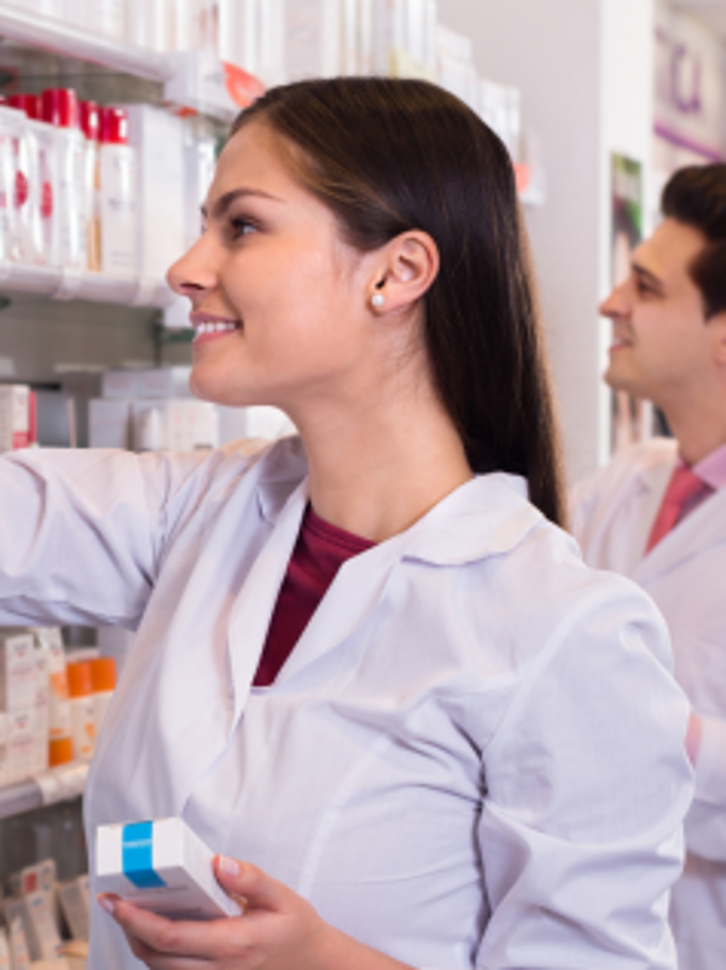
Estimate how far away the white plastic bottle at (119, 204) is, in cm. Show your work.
Edge pixels: (119, 107), (119, 280)
Actual size ≈ 29.2 cm
Size in the image = 280 − 107 = 173 px
Focal length ≈ 1830 px
Depth = focal length × actual size / size in the image = 1830 × 29.2 / 173 = 308.9 cm
